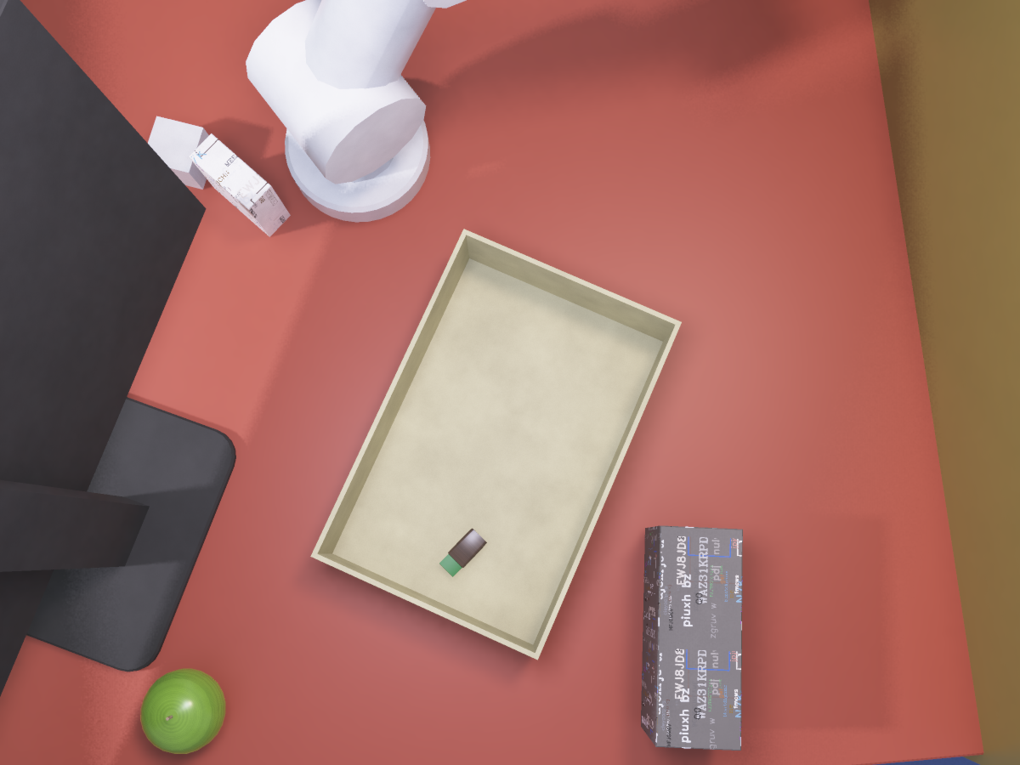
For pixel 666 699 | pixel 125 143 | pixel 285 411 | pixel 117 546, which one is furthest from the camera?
pixel 285 411

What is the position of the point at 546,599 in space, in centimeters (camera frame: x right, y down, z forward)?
(3.1, 18.9, 90.1)

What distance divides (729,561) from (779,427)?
16.6 cm

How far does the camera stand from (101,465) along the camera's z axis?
35.95 inches

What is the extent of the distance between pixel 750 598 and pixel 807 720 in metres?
0.111

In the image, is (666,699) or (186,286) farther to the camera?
(186,286)

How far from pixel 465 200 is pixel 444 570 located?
1.111 feet

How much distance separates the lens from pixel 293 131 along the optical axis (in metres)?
0.817

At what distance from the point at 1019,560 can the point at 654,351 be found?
0.339 meters

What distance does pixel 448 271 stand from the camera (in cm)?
87.4

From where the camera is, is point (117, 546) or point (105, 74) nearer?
point (117, 546)

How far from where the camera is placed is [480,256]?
3.037ft

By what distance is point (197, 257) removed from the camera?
95.4 cm

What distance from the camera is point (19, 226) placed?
612 mm

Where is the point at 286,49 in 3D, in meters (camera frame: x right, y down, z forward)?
(-0.170, -0.253, 0.788)

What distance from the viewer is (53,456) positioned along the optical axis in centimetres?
75.6

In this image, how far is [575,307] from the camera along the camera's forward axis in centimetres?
94.3
